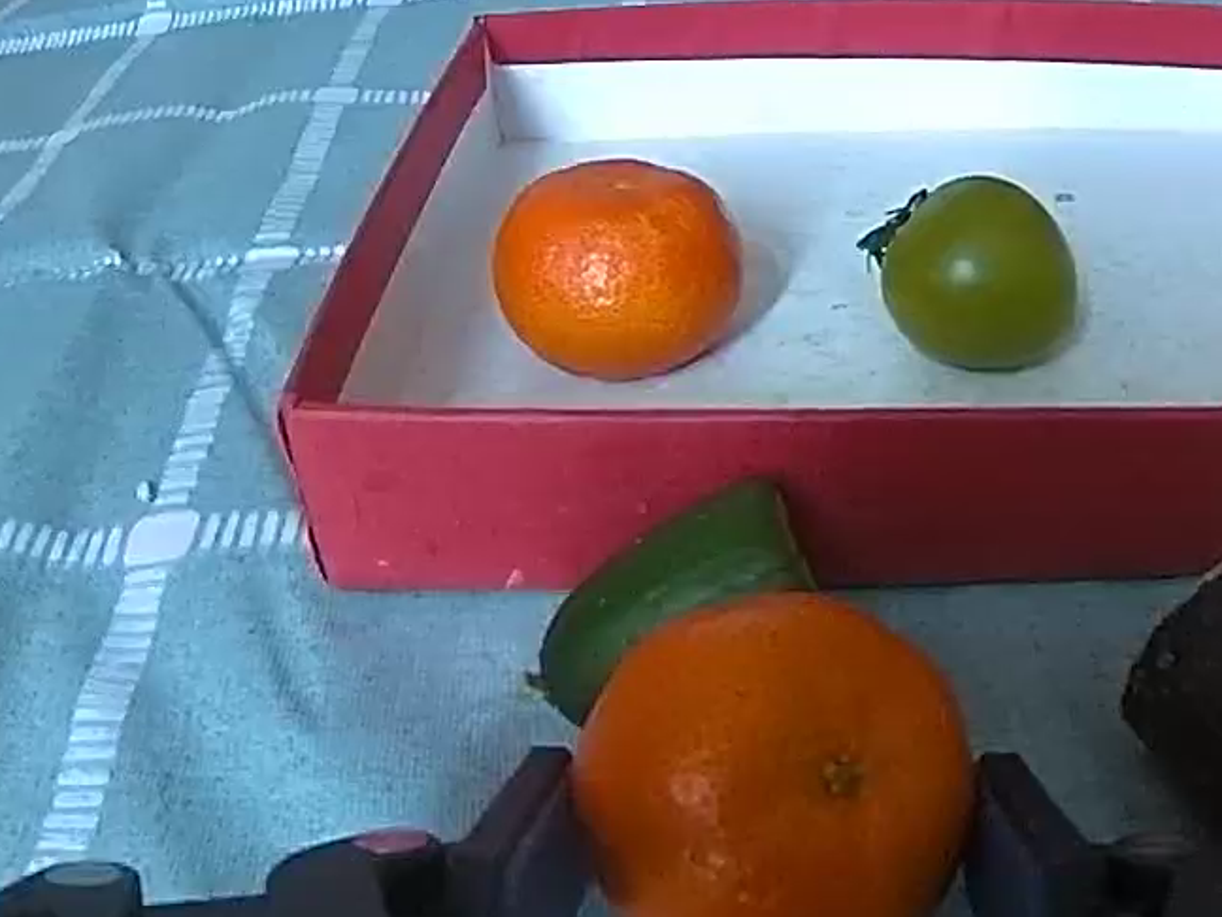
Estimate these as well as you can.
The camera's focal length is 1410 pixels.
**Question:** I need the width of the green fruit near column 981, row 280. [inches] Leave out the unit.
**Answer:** 1.3

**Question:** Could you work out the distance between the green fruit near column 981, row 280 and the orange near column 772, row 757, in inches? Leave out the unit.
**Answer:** 5.0

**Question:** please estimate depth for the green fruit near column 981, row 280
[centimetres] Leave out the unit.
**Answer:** 24.1

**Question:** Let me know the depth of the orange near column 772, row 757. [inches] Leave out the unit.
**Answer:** 5.3

